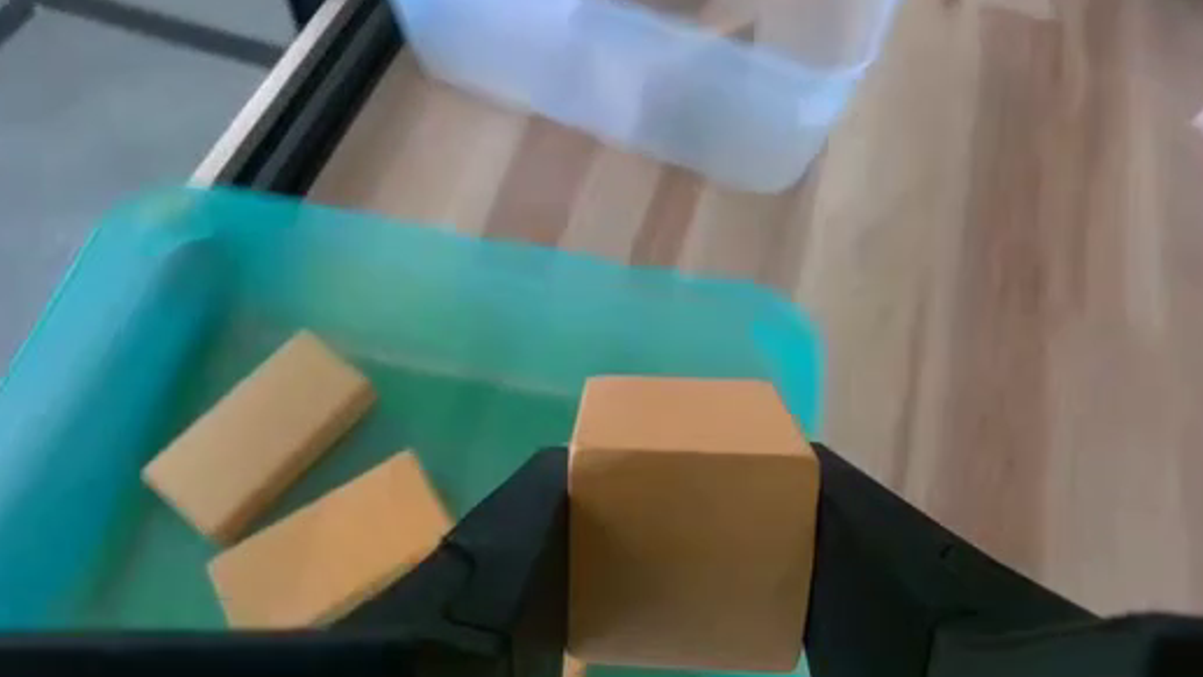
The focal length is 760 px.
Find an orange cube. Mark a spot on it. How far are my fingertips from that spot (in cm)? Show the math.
Where the fingertips would meet: pixel (680, 488), depth ≈ 11.0 cm
Orange cube: pixel (692, 522), depth ≈ 8.8 cm
Forward = object depth - fingertip depth = 8.8 - 11.0 = -2.2 cm
Right of the fingertips ≈ -0.1 cm
Down from the fingertips ≈ 0.0 cm
Straight-line distance = √(forward² + right² + down²) = √((-2.2)² + (-0.1)² + 0.0²) = 2.2 cm
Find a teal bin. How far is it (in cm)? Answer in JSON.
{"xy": [164, 280], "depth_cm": 21.0}
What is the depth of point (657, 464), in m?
0.09
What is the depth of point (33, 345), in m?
0.18
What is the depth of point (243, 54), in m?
1.49
